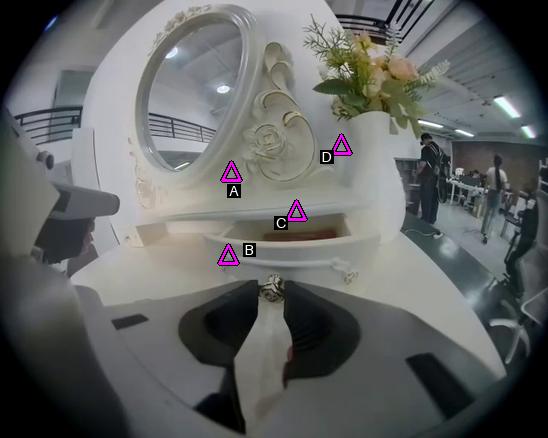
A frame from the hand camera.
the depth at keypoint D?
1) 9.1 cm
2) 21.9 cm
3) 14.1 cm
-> 2) 21.9 cm
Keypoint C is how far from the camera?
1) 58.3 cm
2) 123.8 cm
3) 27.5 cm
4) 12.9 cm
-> 4) 12.9 cm
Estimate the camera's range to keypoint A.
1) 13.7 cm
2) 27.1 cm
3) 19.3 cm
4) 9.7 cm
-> 2) 27.1 cm
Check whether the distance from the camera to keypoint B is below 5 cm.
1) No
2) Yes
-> 1) No
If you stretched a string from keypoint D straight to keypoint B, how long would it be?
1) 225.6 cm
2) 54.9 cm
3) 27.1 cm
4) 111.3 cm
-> 3) 27.1 cm
